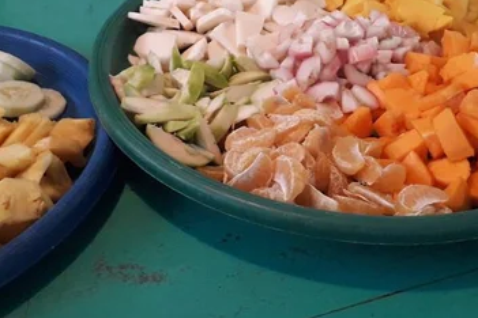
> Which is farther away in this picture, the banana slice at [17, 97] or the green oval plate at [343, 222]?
Looks like the banana slice.
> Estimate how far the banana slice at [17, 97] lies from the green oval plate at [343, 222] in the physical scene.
I'd say 28.4 centimeters.
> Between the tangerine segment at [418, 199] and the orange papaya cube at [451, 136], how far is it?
5.8 centimeters
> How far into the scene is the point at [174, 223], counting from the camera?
It's 72.7 centimeters away.
